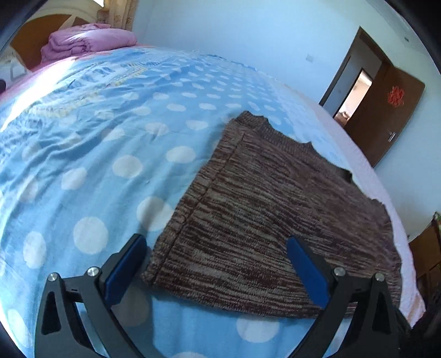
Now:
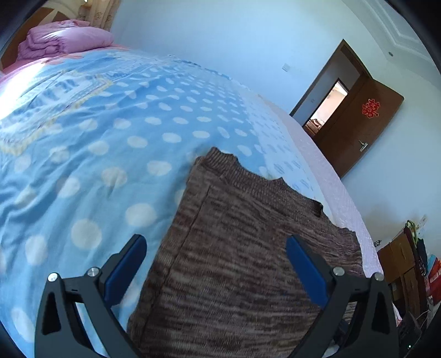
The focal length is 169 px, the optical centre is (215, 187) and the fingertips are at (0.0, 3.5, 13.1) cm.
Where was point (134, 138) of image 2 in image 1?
[173, 105]
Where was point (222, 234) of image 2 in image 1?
[257, 169]
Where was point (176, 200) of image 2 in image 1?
[213, 146]
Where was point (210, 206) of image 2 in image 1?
[245, 148]
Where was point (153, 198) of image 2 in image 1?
[192, 143]
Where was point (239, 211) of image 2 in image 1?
[272, 154]
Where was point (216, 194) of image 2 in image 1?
[250, 139]
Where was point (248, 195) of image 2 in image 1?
[280, 148]
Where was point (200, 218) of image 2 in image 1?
[236, 154]
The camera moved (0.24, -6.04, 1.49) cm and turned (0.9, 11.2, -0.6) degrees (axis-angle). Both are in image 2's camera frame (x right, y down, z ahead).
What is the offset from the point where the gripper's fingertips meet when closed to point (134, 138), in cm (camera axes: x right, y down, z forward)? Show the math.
In image 1: (173, 105)
Lens distortion: too large to triangulate
Depth ~ 21.3 cm
Right of the camera ~ -11.4 cm
Down from the camera ~ -6.9 cm
From the fingertips = (right, down, depth) - fingertips = (-11.4, -6.9, 21.3) - (0.0, 3.5, 13.1) = (-11.4, -10.4, 8.2) cm
Between the fingers? no
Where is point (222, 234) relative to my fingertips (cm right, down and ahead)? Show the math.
In image 1: (257, 169)
Lens distortion: small
Without the rotation = (257, 169) rotated by (-0.9, -11.2, 0.6) degrees = (223, 172)
Shift in y = 172 - 234 = -62 px
Pixels from centre = 172 - 187 = -15 px
Depth = (focal length * move down - pixels from centre * move ahead) / shift = (169 * (-6.04) - (-15) * 1.49) / (-62) = (-1020.76 - (-22.35)) / (-62) = -998.41 / (-62) = 16.1 cm
Right of the camera = (x - centre x) * depth / focal length = (222 - 215) * 16.1 / 169 = 0.7 cm
Down from the camera = (y - centre y) * depth / focal length = (234 - 187) * 16.1 / 169 = 4.5 cm
From the fingertips = (right, down, depth) - fingertips = (0.7, 4.5, 16.1) - (0.0, 3.5, 13.1) = (0.7, 1.0, 3.0) cm
Between the fingers? no
